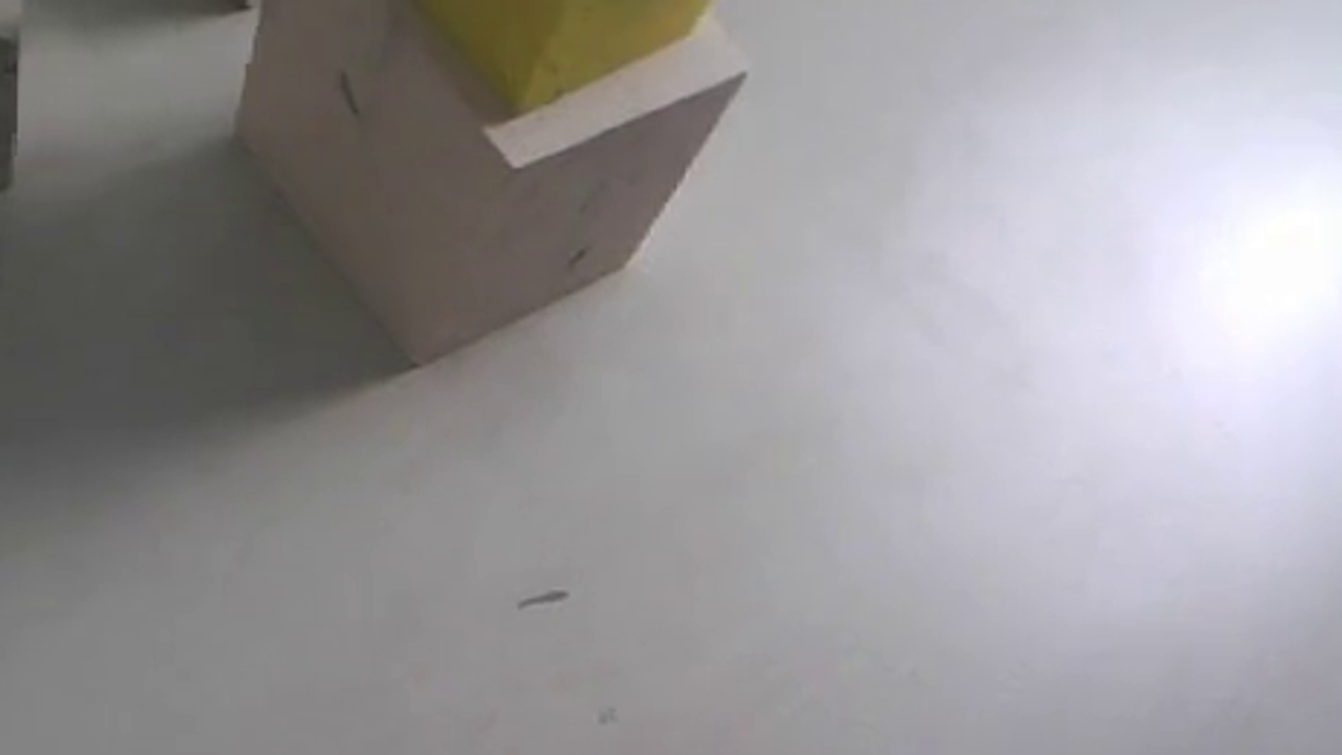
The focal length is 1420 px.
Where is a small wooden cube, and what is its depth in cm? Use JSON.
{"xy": [464, 212], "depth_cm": 31.8}
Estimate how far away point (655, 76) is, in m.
0.328
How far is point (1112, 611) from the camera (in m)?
0.426
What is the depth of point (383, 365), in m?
0.358
